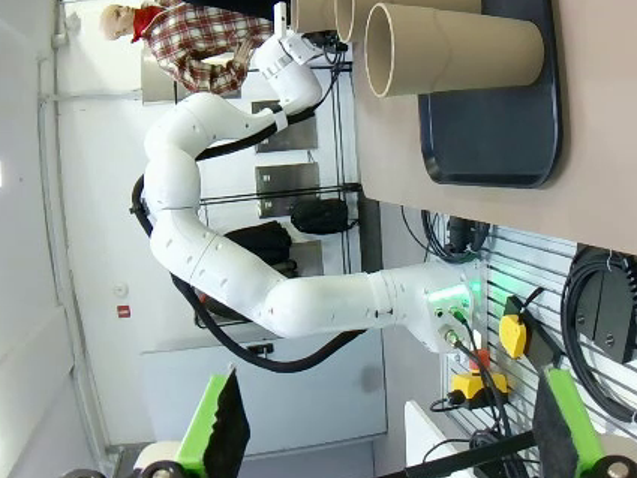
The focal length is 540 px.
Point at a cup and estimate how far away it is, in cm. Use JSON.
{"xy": [421, 50], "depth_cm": 44.1}
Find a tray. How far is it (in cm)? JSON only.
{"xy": [490, 138], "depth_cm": 61.5}
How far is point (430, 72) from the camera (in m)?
0.457
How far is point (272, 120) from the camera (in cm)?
113.3
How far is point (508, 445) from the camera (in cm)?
66.6
